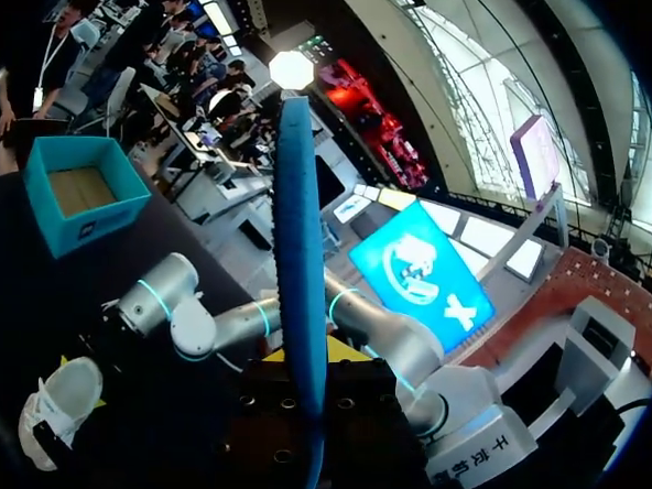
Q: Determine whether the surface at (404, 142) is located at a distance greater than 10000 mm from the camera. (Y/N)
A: N
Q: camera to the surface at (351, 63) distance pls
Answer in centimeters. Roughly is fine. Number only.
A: 485
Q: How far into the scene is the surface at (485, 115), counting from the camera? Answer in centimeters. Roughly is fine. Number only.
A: 337
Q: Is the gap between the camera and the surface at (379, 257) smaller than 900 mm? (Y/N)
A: N
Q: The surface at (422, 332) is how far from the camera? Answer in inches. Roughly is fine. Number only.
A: 13
